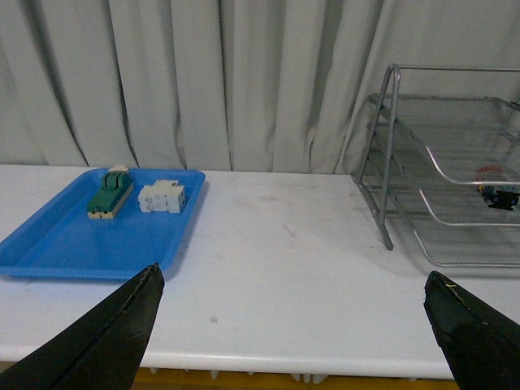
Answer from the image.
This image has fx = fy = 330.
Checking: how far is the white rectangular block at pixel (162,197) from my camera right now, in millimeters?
about 596 millimeters

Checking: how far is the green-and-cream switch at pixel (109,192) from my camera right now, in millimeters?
about 612 millimeters

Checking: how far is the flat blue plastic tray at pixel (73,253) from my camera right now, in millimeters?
about 509 millimeters

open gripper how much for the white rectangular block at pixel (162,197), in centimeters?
about 9 centimeters

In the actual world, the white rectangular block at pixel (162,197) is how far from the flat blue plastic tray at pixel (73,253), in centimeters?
about 17 centimeters

